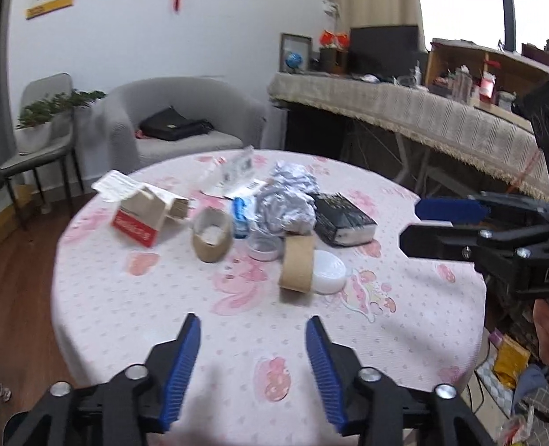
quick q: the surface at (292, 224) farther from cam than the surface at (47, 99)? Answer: no
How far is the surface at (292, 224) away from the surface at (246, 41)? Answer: 173 centimetres
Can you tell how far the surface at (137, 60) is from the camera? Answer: 124 centimetres
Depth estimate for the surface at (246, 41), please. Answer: 146 centimetres
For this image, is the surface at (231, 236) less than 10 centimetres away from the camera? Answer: no
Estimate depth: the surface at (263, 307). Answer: 18 centimetres
